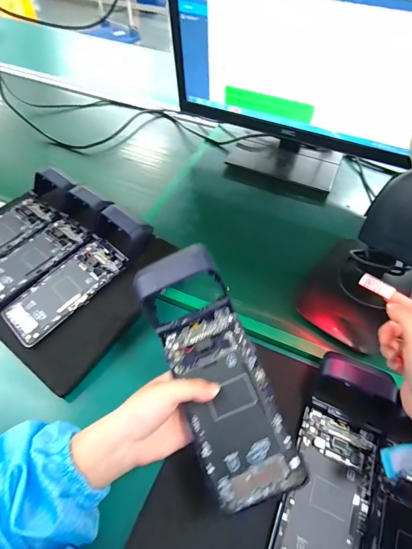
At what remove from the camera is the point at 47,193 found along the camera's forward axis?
0.59m

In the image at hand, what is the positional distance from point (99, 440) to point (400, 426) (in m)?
0.30

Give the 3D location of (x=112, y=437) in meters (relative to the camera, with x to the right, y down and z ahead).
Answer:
(-0.081, 0.142, 0.282)

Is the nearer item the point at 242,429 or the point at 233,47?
the point at 242,429

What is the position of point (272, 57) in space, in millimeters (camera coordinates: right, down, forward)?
(109, -354, 528)

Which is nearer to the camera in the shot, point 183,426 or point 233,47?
point 183,426

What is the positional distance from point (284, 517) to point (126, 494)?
0.523ft

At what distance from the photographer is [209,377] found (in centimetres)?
29.8

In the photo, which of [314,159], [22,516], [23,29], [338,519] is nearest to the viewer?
[22,516]

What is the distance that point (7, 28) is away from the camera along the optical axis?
4.189 feet

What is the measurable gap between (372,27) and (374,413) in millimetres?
545

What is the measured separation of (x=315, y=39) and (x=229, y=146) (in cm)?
22.4

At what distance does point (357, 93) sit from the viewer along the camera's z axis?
54.2 centimetres

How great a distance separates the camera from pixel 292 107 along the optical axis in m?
0.55

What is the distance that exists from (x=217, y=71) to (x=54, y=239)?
15.22 inches

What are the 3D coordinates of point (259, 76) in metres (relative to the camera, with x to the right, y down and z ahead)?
(0.091, -0.337, 0.550)

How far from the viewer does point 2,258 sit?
1.614 ft

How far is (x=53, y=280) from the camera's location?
460mm

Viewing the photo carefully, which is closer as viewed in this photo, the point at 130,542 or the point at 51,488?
the point at 51,488

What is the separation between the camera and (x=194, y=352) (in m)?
0.30

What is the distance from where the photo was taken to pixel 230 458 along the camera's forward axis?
0.886 ft

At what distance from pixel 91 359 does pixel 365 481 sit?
0.33 meters

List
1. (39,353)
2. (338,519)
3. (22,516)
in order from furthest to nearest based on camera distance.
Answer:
1. (39,353)
2. (338,519)
3. (22,516)
